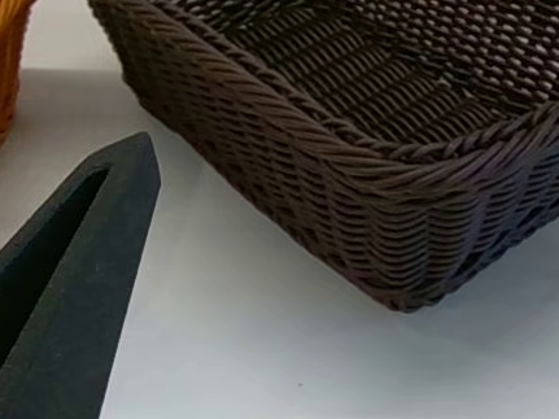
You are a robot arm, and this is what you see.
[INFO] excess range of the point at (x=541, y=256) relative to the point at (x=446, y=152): 8.4 cm
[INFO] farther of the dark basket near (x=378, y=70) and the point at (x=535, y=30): the dark basket near (x=378, y=70)
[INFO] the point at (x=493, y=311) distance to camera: 34.1 cm
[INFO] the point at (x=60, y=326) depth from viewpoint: 9.2 cm
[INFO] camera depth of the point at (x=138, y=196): 12.0 cm
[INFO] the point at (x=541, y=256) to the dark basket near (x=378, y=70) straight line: 16.2 cm
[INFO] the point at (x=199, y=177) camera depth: 43.1 cm
